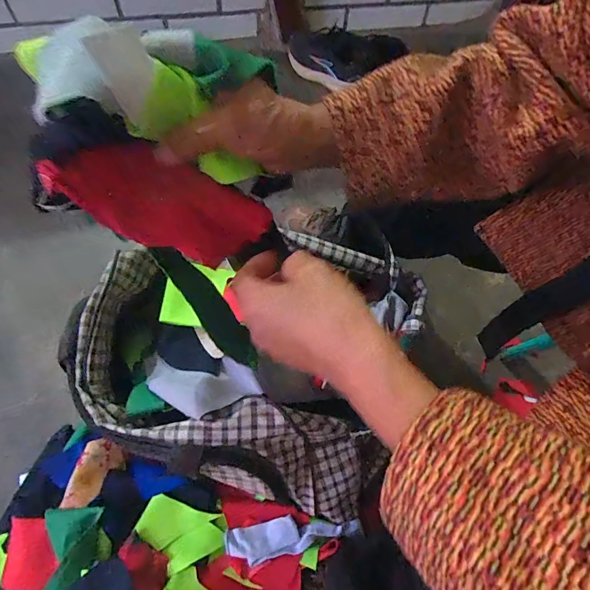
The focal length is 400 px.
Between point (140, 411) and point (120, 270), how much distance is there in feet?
0.573

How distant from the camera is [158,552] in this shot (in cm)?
51.8

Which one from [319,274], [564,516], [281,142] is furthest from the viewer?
[281,142]

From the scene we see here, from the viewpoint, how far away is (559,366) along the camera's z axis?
0.705m

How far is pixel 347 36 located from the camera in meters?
1.116

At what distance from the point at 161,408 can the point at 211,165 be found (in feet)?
1.047

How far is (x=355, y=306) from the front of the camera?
0.714 ft

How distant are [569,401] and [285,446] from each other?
30.1cm

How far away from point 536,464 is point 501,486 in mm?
18

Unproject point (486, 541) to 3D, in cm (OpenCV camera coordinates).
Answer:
(7.6, 9.8, 15.9)

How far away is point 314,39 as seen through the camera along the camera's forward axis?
1.062 meters

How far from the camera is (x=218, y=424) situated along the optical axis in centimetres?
44.9

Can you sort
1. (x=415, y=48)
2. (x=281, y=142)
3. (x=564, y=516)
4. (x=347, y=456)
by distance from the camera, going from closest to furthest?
1. (x=564, y=516)
2. (x=281, y=142)
3. (x=347, y=456)
4. (x=415, y=48)

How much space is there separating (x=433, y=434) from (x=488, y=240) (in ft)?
0.921

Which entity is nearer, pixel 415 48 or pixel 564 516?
pixel 564 516

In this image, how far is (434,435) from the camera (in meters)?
0.178

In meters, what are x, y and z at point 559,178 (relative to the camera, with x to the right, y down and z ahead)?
(0.225, -0.099, 0.342)

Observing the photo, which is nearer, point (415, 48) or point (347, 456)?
point (347, 456)

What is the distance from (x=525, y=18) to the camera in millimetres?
271

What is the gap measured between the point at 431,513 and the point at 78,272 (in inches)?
30.30

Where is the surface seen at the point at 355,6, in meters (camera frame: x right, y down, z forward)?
(0.163, -0.781, 1.088)

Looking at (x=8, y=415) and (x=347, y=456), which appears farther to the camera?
(x=8, y=415)

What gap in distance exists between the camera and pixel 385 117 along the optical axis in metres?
0.284
